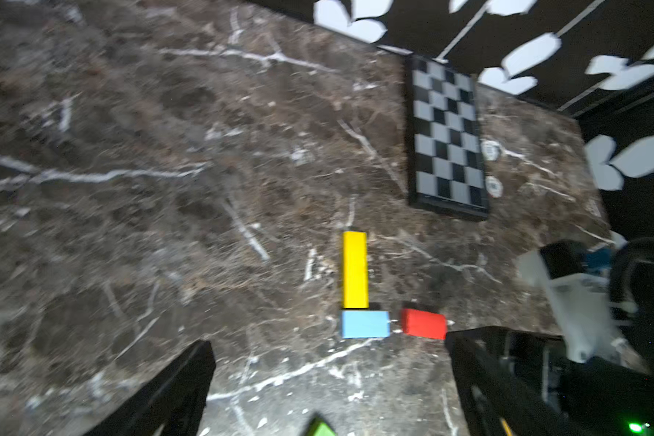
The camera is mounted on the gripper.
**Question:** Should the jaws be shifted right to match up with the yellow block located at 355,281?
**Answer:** yes

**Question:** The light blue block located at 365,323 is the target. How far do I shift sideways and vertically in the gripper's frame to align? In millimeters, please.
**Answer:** right by 44 millimeters, then down by 158 millimeters

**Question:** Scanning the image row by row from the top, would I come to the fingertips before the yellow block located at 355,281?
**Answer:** no

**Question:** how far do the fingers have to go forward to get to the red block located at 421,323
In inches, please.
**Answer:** 6.2 inches

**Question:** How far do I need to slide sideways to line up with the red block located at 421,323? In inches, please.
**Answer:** right by 4.7 inches

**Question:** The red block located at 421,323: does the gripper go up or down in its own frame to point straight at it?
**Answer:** down

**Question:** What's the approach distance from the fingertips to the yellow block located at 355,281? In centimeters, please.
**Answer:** 17.4 centimeters

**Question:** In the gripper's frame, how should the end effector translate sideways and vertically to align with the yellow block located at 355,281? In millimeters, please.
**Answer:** right by 33 millimeters, then down by 124 millimeters

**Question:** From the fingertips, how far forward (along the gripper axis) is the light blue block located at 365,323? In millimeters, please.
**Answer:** 143 millimeters

